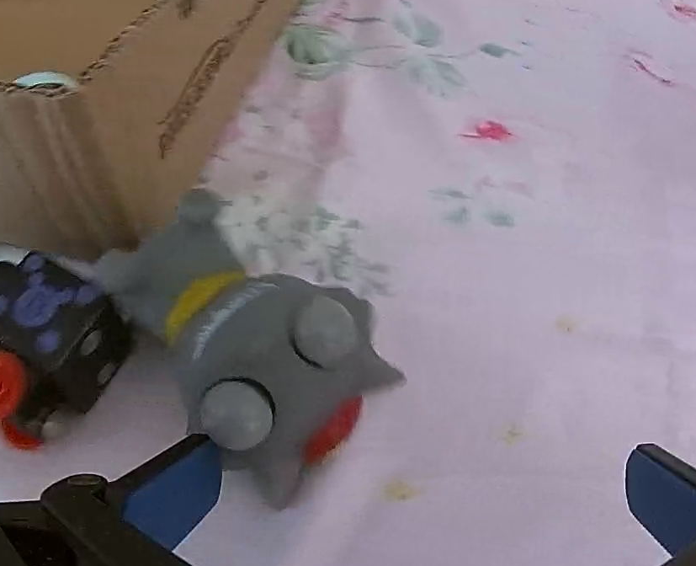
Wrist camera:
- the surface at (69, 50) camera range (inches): 9.7
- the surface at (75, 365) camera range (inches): 6.1
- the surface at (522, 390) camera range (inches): 6.9
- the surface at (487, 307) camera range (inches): 7.5
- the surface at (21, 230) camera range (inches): 7.3
